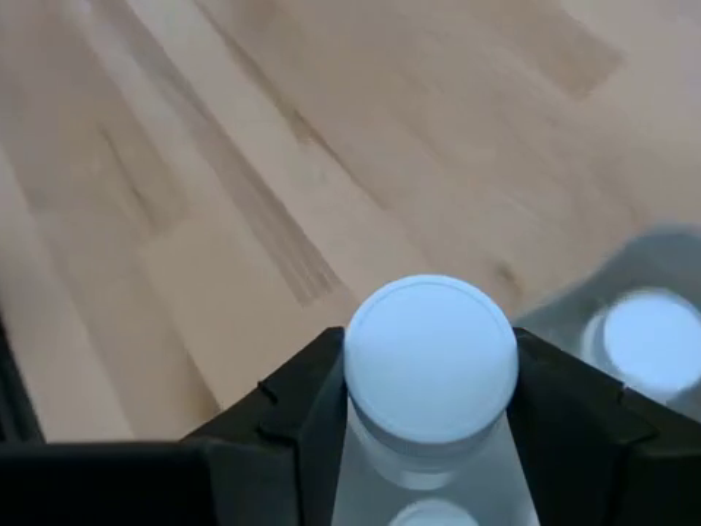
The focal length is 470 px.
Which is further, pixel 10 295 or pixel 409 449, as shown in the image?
pixel 10 295

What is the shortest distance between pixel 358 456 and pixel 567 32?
0.982 ft

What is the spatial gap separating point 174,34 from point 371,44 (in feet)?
0.53

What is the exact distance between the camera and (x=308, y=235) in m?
0.28

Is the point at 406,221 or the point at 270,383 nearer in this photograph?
the point at 270,383

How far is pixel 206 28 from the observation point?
0.38m

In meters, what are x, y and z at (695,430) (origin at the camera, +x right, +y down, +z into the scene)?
(0.045, 0.022, 0.058)

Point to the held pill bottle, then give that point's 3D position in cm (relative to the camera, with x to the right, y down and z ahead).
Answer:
(428,358), at (1.5, 1.8, 9.1)

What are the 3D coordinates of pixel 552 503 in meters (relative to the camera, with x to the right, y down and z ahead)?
(0.034, 0.040, 0.076)

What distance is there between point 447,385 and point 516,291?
0.17 m

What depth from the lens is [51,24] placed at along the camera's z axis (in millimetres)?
410

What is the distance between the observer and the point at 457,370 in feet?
0.29

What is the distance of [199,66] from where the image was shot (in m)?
0.36

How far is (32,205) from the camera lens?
13.10 inches

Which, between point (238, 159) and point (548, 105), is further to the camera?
point (238, 159)

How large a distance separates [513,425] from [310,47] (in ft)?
1.06

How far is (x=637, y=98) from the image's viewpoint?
28.1cm

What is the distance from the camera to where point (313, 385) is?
0.07m
